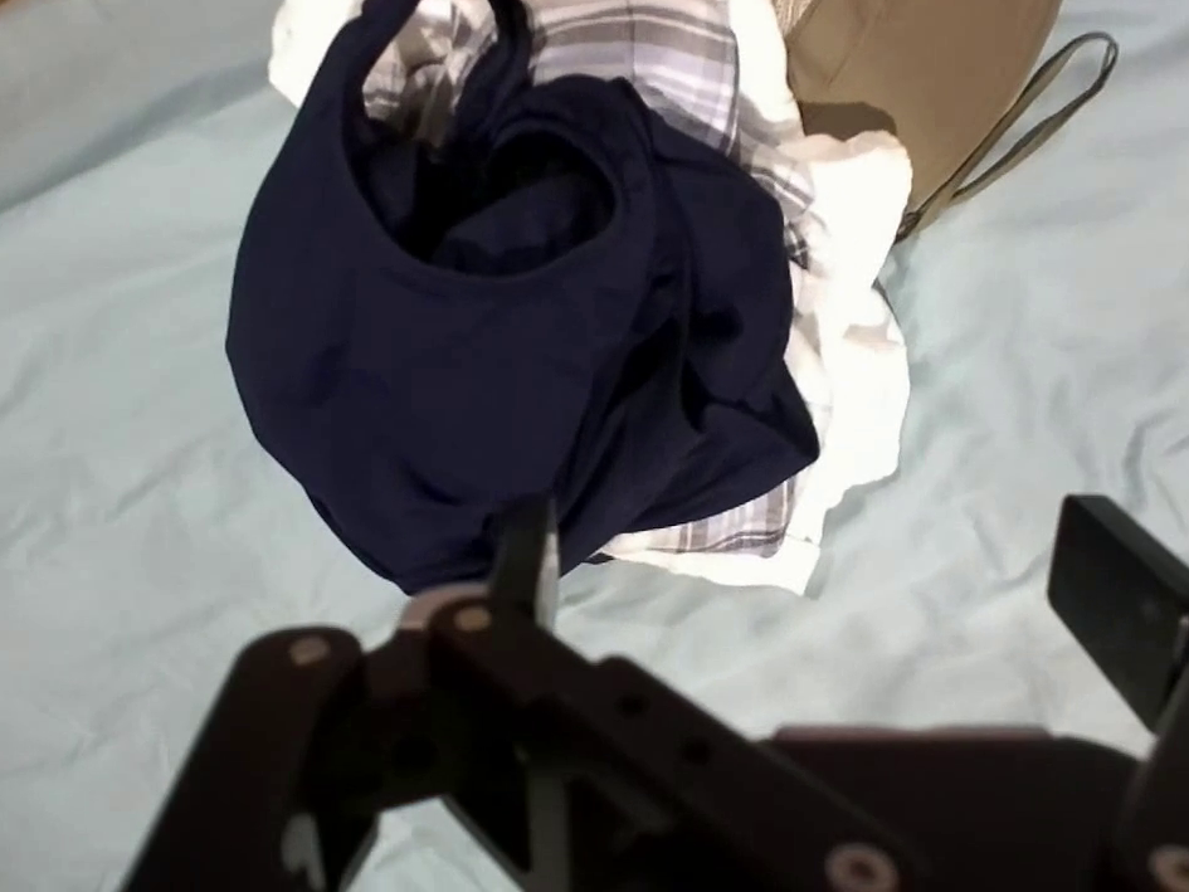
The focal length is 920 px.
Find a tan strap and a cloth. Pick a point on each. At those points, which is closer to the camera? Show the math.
Tan strap: pixel (960, 185), depth: about 49.5 cm
Cloth: pixel (457, 384), depth: about 32.9 cm
Comparison: 32.9 < 49.5
Closer: cloth
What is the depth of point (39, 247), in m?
0.590
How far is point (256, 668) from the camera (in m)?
0.105
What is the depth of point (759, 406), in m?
0.388
